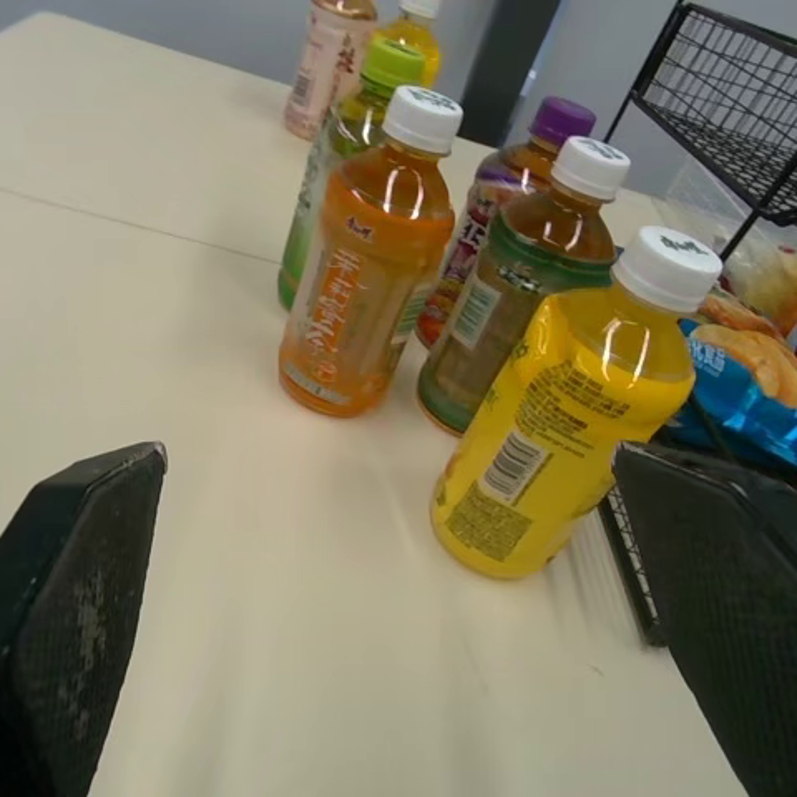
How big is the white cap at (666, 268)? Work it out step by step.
Real size ~ 2.9 cm
Edge pixels: (629, 246), (707, 293)
Size in the image = sqrt((707 - 629)**2 + (293 - 246)**2) = 91 px
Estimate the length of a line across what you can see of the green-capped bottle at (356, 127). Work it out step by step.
Real size ~ 13.3 cm
Edge pixels: (282, 257), (403, 46)
Size in the image = sqrt((403 - 282)**2 + (257 - 46)**2) = 243 px
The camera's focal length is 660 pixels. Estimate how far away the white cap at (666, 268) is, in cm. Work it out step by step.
Distance = focal length * real size / size in the image = 660 * 2.9 / 91 = 21.0 cm
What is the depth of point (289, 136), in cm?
61.2
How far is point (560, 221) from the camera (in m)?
0.287
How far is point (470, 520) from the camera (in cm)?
27.6
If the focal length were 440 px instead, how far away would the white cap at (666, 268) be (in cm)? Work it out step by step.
Distance = focal length * real size / size in the image = 440 * 2.9 / 91 = 14.0 cm
